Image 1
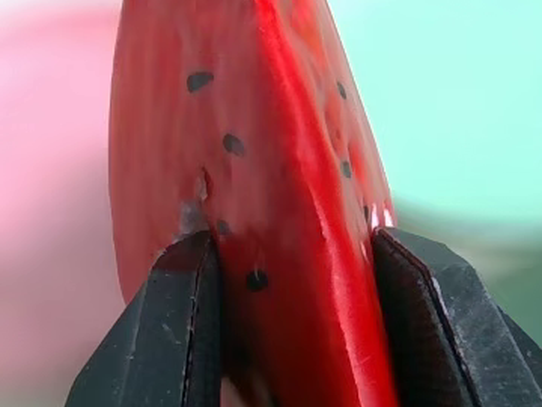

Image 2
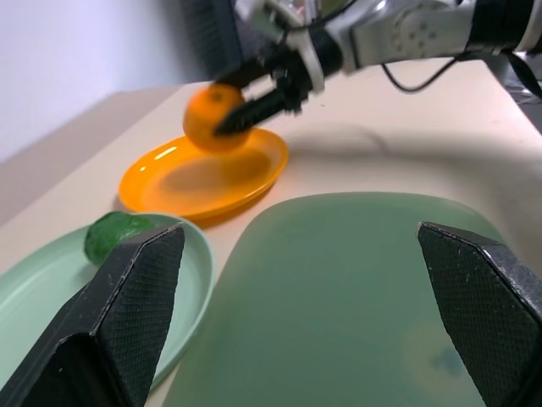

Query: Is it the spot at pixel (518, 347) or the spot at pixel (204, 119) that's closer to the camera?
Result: The spot at pixel (518, 347).
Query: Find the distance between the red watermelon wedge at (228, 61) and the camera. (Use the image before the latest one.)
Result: 3.1 in.
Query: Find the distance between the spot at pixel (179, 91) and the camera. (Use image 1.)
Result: 3.6 in.
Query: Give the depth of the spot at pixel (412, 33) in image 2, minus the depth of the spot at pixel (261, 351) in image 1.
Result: 8.5 in.
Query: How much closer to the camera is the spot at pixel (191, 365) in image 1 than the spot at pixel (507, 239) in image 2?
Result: 6.7 in.
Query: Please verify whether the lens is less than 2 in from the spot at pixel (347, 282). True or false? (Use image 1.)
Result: False.
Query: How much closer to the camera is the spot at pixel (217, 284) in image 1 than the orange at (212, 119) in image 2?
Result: 10.0 in.
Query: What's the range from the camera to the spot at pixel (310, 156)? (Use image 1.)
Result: 2.8 in.
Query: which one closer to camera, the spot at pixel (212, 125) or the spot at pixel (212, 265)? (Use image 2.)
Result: The spot at pixel (212, 265).
